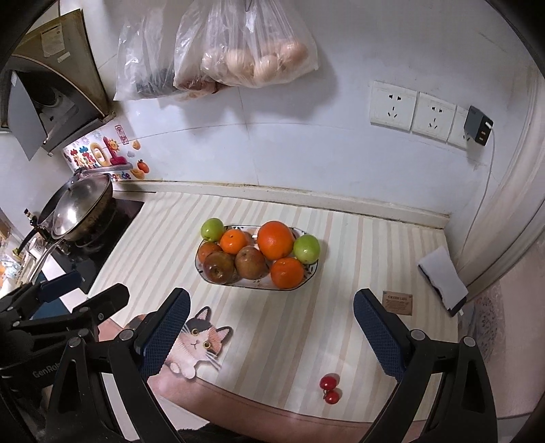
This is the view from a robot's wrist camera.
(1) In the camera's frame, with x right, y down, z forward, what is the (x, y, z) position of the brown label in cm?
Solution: (26.4, 15.0, 36.2)
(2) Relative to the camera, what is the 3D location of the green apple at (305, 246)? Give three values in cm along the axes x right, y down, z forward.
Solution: (6.6, 2.9, 40.2)
